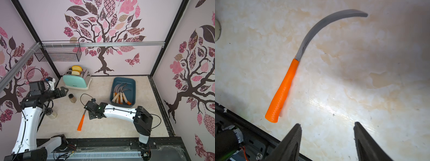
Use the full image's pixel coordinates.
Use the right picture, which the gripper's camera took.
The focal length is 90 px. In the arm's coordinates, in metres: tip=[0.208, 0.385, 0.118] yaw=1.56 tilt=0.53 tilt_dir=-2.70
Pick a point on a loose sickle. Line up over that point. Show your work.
Loose sickle: at (283, 89)
Spot straight below the gripper: (340, 102)
Error right in the picture ≈ -0.127 m
Error up in the picture ≈ 0.023 m
Picture right, in the arm's axes = (cos(yaw), sin(yaw)) = (cos(1.56), sin(1.56)) = (0.011, 1.000)
Picture up, in the arm's axes = (-sin(yaw), cos(yaw)) = (-1.000, 0.011)
Move = error right × picture right + error up × picture up = -0.127 × (0.011, 1.000) + 0.023 × (-1.000, 0.011) = (-0.024, -0.127) m
Goal = tip + move = (0.208, 0.385) + (-0.024, -0.127) = (0.184, 0.258) m
Length of the move = √((-0.024)² + (-0.127)²) = 0.129 m
Lined up before the move (within 0.02 m)? 0.129 ≥ 0.02, so no
